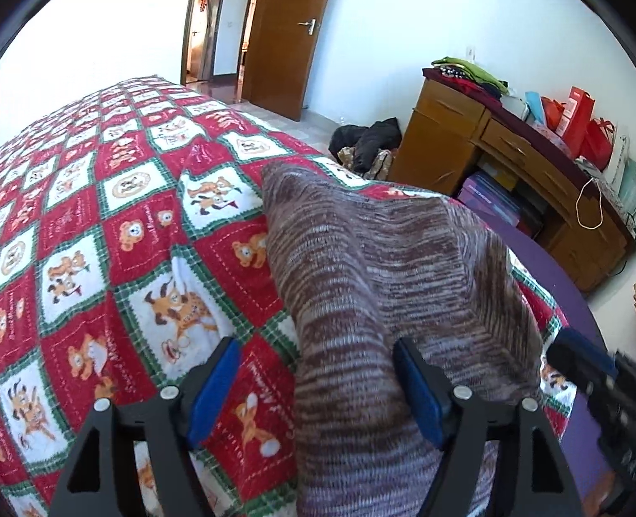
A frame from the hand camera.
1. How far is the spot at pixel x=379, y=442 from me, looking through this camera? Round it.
around 8 centimeters
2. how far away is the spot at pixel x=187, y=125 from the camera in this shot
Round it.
around 35 centimeters
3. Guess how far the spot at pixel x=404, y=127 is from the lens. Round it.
around 153 centimeters
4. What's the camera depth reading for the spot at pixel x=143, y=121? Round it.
around 37 centimeters
